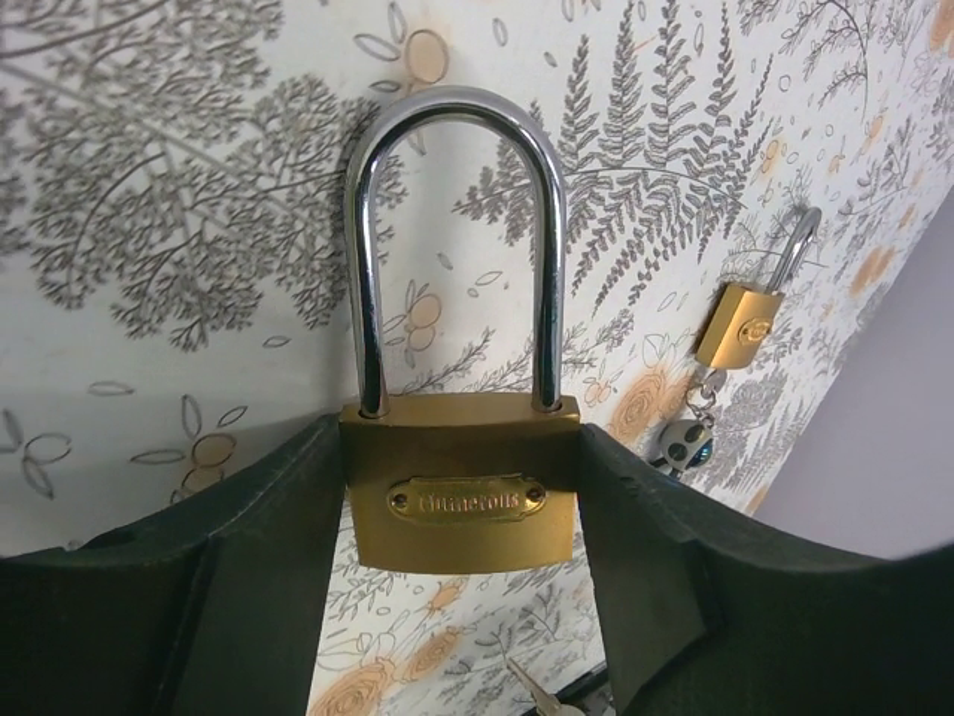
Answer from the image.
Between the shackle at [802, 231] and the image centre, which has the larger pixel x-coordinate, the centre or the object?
The object
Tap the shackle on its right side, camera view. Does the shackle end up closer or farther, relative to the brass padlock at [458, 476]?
Closer
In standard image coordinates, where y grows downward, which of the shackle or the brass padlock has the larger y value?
The brass padlock
